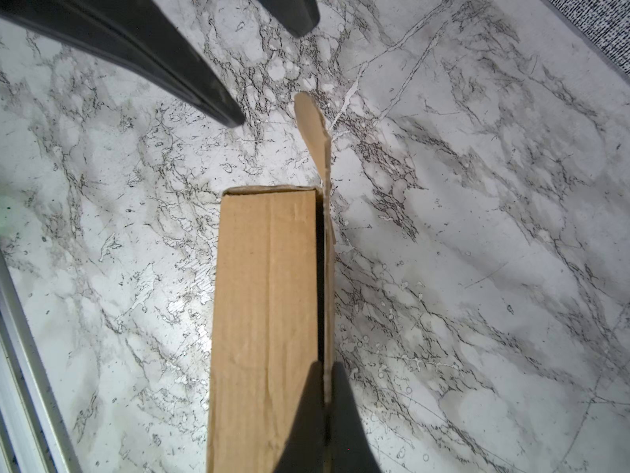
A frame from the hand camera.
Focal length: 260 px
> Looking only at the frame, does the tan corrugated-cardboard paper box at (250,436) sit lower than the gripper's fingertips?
Yes.
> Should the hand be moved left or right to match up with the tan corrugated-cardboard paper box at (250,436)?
Left.
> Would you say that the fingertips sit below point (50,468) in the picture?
No.
